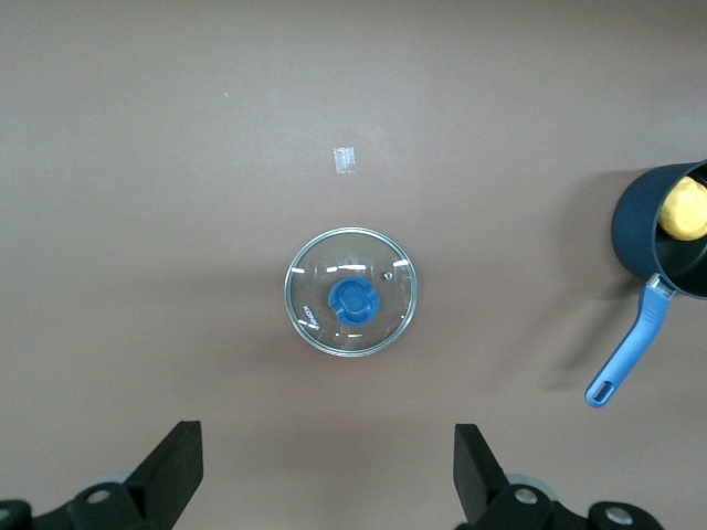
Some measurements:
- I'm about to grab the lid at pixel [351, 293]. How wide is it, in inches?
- 6.7 in
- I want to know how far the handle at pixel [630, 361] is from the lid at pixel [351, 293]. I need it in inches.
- 13.4 in
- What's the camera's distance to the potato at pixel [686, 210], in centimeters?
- 52.5 cm
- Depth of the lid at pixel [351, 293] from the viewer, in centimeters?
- 50.9 cm
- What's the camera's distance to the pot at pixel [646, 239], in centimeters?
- 50.2 cm
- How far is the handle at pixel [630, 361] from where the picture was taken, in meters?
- 0.506 m
